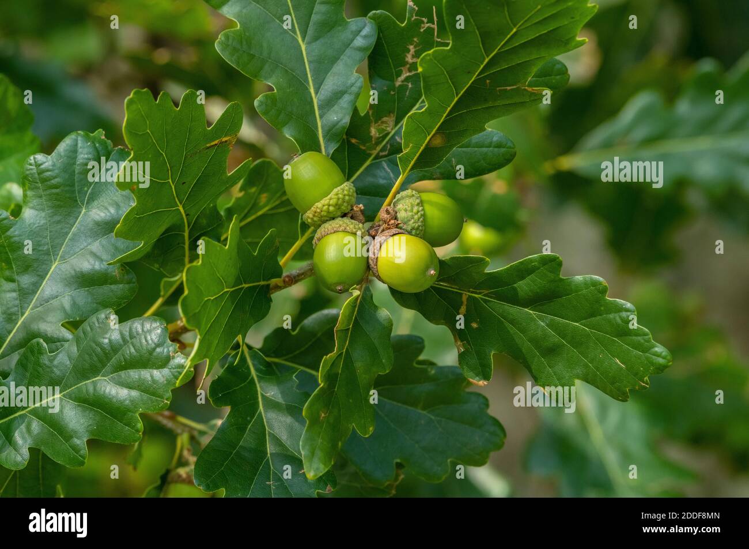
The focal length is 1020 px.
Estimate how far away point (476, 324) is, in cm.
30.4
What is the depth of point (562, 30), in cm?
26.5
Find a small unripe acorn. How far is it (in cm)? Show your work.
Location: (429, 216)
Endpoints: (394, 200), (461, 230)
Apparent span = sqrt((461 - 394)^2 + (230 - 200)^2) = 73 px
Physical span ≈ 2.1 cm
Distance = focal length * physical span / apparent span = 1020 * 2.1 / 73 = 29.3 cm
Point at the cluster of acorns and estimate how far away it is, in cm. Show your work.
Location: (386, 236)
Endpoints: (287, 194), (438, 259)
Apparent span = sqrt((438 - 287)^2 + (259 - 194)^2) = 164 px
Physical span ≈ 4.7 cm
Distance = focal length * physical span / apparent span = 1020 * 4.7 / 164 = 29.2 cm
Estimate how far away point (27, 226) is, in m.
0.304
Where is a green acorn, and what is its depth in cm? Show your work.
Location: (318, 188)
Endpoints: (297, 158), (337, 216)
Apparent span = sqrt((337 - 297)^2 + (216 - 158)^2) = 70 px
Physical span ≈ 2.0 cm
Distance = focal length * physical span / apparent span = 1020 * 2.0 / 70 = 29.1 cm
